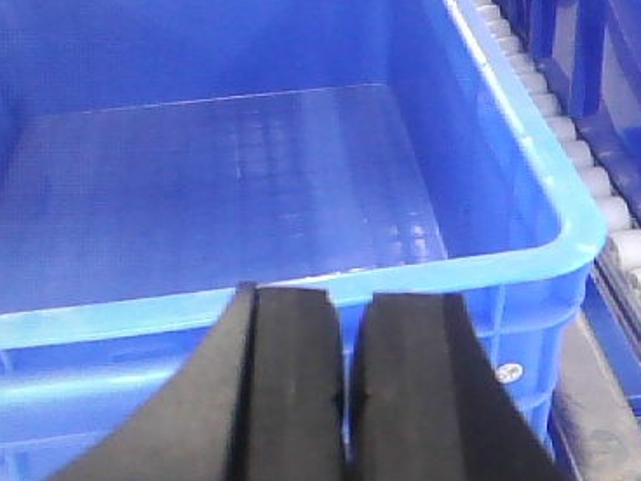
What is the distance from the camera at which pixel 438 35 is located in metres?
0.475

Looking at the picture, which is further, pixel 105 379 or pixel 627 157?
pixel 627 157

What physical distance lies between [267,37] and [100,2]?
0.127 metres

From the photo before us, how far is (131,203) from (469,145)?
10.08 inches

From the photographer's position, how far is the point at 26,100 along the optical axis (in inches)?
25.81

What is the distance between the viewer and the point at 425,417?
97 millimetres

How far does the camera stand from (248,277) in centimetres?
52.1

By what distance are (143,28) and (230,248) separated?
20.7 cm

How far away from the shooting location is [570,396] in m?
0.421

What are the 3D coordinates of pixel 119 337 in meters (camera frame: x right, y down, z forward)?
(-0.062, 0.030, 0.270)

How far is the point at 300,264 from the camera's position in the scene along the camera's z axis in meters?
0.526

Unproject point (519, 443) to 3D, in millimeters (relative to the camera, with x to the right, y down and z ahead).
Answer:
(21, 21, 93)

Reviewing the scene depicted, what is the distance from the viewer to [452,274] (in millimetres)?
282

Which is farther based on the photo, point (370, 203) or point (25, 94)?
point (25, 94)

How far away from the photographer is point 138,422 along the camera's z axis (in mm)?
89

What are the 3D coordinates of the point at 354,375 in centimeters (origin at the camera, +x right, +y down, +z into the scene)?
(0.4, 1.7, 11.0)

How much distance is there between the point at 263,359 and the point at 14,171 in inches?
21.96

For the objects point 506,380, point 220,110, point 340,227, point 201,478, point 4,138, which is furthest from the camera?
point 220,110

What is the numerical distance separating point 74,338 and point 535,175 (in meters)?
0.176

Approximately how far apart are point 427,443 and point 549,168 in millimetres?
249

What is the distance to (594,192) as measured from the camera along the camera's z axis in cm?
59.2

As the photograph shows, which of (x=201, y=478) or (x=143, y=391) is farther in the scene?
(x=143, y=391)

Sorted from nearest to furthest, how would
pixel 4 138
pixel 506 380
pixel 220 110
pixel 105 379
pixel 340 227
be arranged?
pixel 105 379, pixel 506 380, pixel 340 227, pixel 4 138, pixel 220 110
